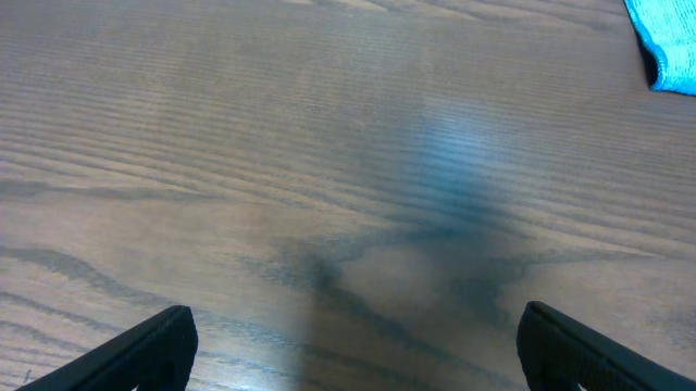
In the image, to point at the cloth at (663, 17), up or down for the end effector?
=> up
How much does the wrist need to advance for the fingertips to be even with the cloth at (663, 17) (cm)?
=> 22.9 centimeters
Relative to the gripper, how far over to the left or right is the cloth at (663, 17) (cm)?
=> right 23.8 centimeters
